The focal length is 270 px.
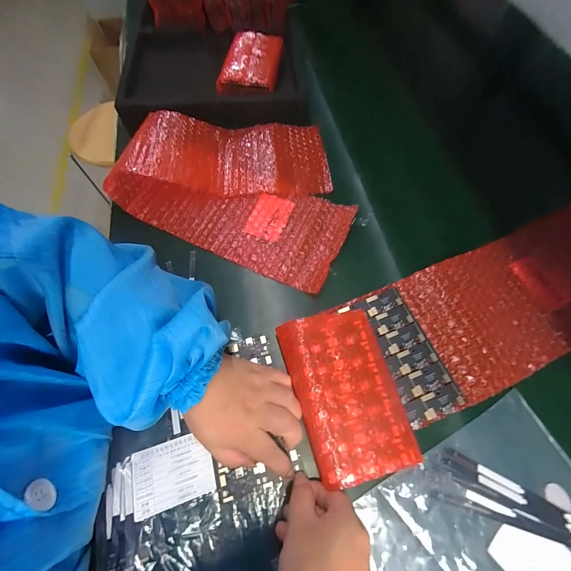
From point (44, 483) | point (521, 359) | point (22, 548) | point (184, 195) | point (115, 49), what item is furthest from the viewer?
point (115, 49)

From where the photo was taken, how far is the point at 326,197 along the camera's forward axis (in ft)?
1.26

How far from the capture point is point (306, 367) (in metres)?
0.26

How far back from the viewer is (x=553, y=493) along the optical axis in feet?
0.82

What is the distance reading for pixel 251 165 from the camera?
15.56 inches

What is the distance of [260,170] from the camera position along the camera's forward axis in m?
0.39

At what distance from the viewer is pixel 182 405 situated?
22.8 cm

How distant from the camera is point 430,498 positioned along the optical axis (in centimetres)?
24.7

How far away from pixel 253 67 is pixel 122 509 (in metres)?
0.58

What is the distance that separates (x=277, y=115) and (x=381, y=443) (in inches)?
19.42

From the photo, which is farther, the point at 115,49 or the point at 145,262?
the point at 115,49

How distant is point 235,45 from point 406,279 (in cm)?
46.3

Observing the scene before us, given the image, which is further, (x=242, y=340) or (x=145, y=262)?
(x=242, y=340)

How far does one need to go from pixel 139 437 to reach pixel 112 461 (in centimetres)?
2.7

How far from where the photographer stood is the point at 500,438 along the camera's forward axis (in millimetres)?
264

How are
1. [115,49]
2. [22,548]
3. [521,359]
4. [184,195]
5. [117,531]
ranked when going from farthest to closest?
1. [115,49]
2. [184,195]
3. [521,359]
4. [117,531]
5. [22,548]

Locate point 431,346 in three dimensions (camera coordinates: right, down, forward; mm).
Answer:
(157, 65, 298)

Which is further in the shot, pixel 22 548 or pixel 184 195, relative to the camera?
pixel 184 195

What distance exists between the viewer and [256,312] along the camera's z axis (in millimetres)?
317

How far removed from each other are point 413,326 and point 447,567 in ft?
0.65

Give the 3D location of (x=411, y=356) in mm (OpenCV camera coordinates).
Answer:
(133, 74, 294)

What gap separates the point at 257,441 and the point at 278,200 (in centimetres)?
29.1

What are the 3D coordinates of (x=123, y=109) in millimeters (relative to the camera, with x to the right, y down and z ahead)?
(-246, -268, 407)
